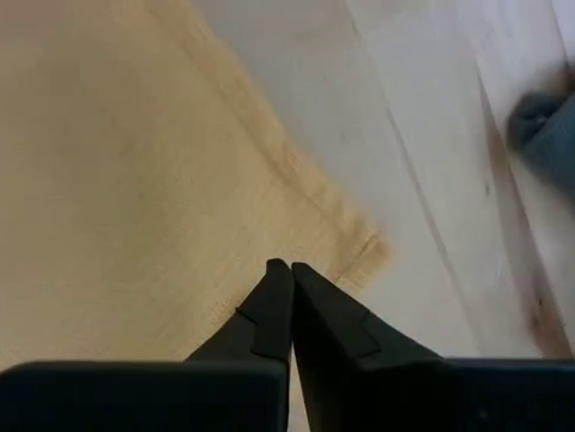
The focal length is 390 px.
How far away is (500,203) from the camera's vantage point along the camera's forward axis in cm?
19.1

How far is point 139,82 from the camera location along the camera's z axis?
136mm

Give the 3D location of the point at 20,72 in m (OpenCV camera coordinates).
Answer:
(-0.090, -0.048, 0.125)

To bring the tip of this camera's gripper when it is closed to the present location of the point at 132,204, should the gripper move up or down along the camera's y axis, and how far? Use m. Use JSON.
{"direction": "up", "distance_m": 0.023}

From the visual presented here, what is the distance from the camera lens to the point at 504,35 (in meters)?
0.178

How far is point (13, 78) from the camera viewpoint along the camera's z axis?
0.408 ft

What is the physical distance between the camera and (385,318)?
18.1 centimetres

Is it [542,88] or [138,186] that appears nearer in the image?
[138,186]

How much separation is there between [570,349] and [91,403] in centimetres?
25.8

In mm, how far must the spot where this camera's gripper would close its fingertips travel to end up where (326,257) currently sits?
60

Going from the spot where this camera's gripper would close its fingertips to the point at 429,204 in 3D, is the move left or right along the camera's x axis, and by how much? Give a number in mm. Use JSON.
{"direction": "right", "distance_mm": 60}

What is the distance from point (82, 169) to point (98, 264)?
1.39 inches

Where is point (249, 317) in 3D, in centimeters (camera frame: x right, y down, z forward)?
(-0.7, 1.9, 7.2)

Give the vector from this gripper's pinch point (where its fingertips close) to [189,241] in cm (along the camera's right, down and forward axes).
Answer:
(-4.2, -0.9, 4.0)

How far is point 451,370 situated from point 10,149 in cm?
14.7

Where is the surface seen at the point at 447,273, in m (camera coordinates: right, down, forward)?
(0.075, 0.027, 0.188)

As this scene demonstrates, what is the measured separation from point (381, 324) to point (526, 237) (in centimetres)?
16.2

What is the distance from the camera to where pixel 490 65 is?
0.178m

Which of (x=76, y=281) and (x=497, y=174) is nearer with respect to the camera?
(x=76, y=281)

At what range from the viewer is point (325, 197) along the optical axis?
0.164 meters

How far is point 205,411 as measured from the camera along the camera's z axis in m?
0.034

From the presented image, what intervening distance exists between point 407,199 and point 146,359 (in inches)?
5.08

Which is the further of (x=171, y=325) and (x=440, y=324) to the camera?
(x=440, y=324)

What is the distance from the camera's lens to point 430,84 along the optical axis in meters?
0.171

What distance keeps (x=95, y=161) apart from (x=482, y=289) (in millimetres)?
183
